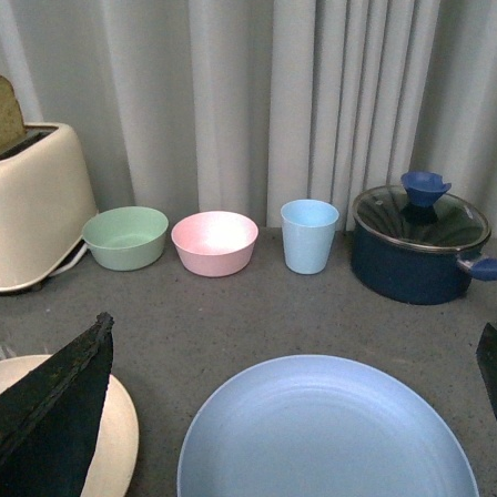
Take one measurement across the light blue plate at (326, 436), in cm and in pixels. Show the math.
True size ~ 21.4 cm
Edge pixels: (190, 426), (448, 426)
Size in the image = 448 - 190 = 258 px
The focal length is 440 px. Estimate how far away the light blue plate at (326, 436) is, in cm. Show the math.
Distance from the camera = focal length * true size / size in the image = 440 * 21.4 / 258 = 36.5 cm
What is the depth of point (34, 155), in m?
0.538
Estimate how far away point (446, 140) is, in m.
0.630
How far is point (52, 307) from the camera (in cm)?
53.2
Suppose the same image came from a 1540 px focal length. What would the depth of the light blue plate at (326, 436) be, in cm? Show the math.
Distance from the camera = focal length * true size / size in the image = 1540 * 21.4 / 258 = 127.7 cm
